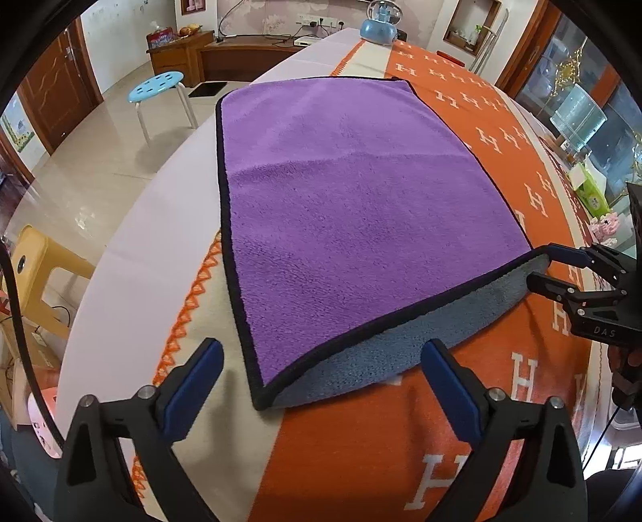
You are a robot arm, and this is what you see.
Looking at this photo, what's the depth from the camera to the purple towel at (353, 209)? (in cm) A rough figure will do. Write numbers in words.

seventeen centimetres

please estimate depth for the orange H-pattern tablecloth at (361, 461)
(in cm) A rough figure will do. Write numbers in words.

eleven centimetres

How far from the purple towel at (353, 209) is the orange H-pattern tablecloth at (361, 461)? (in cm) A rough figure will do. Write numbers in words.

seventeen centimetres

